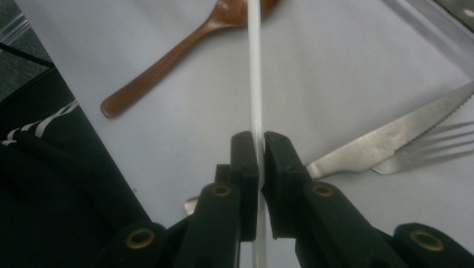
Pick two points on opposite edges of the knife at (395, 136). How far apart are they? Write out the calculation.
Actual span ≈ 1.7 cm
Edge pixels: (389, 123), (401, 146)
Apparent span = sqrt((401 - 389)^2 + (146 - 123)^2) = 26 px
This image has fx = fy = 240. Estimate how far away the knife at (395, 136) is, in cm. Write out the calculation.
Distance = focal length * actual span / apparent span = 240 * 1.7 / 26 = 15.7 cm
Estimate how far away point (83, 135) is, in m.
0.250
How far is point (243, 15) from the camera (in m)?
0.182
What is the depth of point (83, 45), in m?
0.212
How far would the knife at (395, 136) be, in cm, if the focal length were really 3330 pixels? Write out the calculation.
Distance = focal length * actual span / apparent span = 3330 * 1.7 / 26 = 217.7 cm
